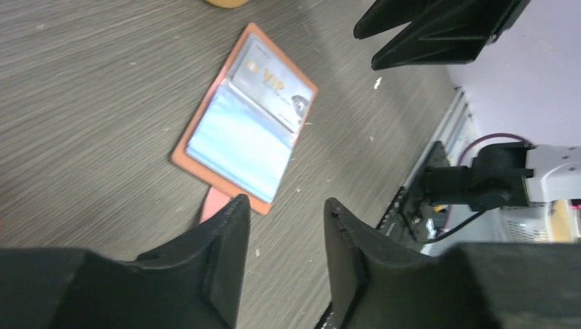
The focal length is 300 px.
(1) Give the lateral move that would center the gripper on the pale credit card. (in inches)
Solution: Left 0.8in.
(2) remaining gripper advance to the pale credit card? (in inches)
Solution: 6.5in.
